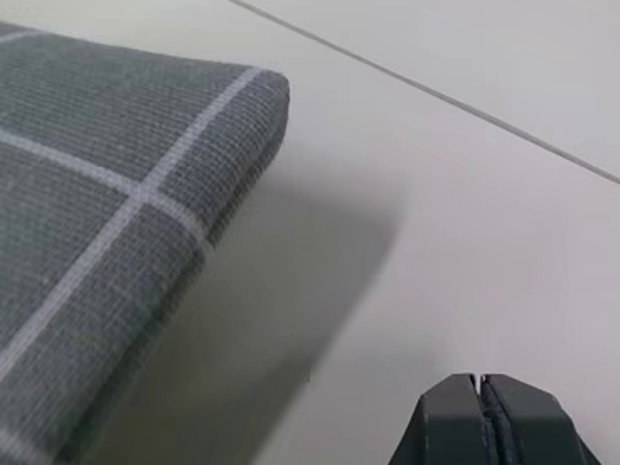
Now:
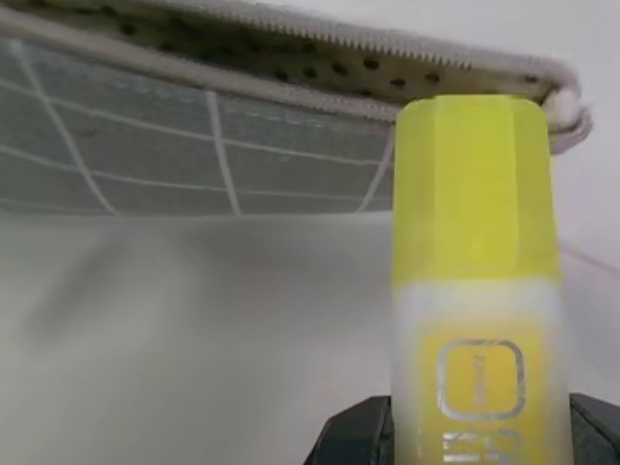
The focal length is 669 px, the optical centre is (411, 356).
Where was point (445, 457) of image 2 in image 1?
moved
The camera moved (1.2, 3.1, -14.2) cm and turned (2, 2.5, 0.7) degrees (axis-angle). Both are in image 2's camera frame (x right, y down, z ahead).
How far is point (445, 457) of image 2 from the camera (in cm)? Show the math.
Same point in image 1: it moved, so can't triangulate
Estimated depth ~ 8.3 cm
